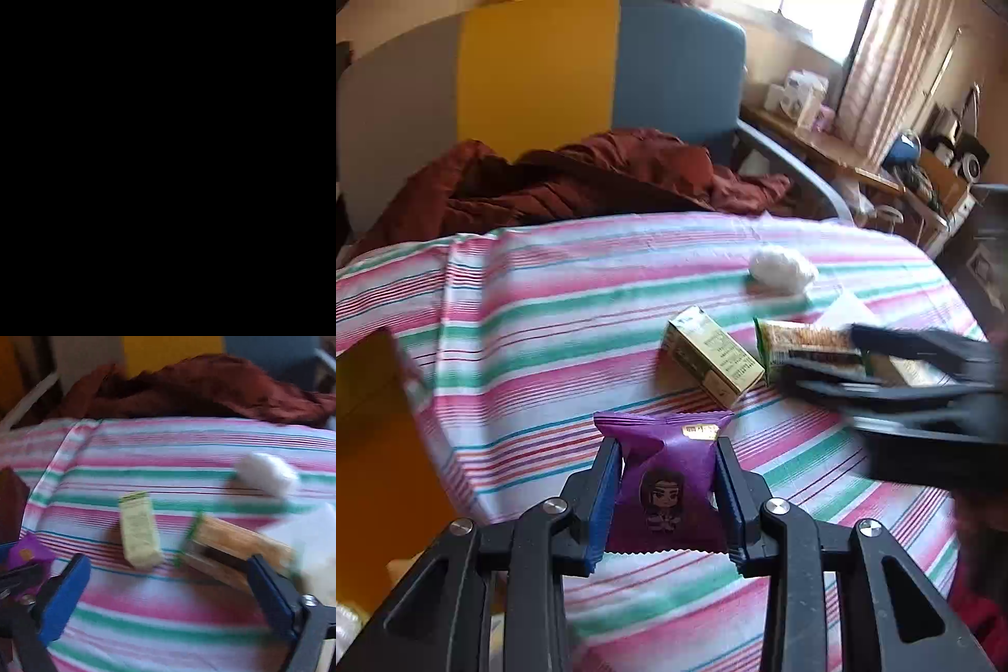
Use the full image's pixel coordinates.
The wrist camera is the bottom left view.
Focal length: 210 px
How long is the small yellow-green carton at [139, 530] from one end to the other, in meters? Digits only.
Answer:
0.078
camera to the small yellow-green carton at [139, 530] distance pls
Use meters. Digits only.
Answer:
0.191
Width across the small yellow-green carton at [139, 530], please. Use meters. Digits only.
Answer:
0.034
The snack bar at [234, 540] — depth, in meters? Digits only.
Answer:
0.173
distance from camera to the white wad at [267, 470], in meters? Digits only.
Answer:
0.206
